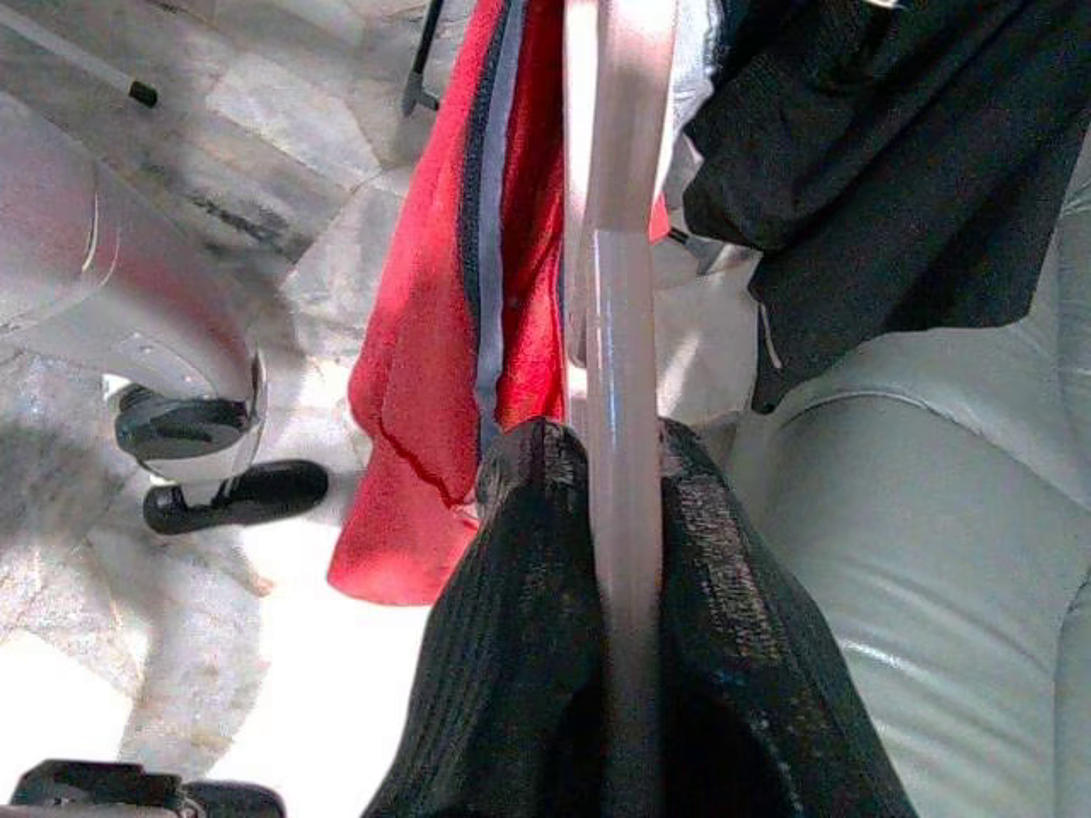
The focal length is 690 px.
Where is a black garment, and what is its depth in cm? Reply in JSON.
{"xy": [892, 152], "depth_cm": 41.0}
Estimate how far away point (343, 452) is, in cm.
78.0
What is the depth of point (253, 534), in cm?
72.0
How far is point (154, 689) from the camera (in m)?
0.642
